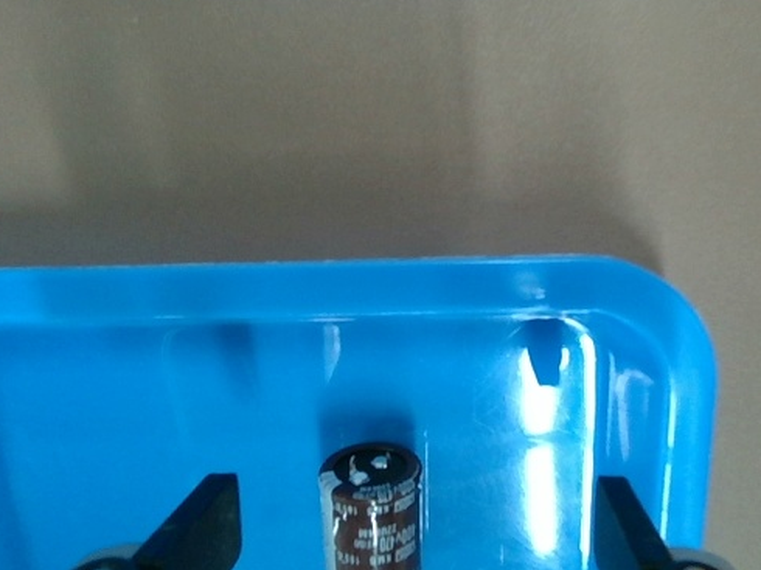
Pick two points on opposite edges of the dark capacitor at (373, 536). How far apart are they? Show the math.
True span ≈ 2.8 cm
Endpoints: (323, 536), (421, 536)
Span in pixels = 421 - 323 = 98 px
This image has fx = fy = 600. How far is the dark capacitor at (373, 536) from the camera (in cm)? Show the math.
Depth = focal length * true span / span in pixels = 600 * 2.8 / 98 = 17.1 cm
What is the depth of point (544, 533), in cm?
20.0
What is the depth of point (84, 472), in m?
0.195
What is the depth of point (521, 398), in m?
0.188
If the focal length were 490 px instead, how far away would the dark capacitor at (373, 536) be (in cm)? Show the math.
Depth = focal length * true span / span in pixels = 490 * 2.8 / 98 = 14.0 cm
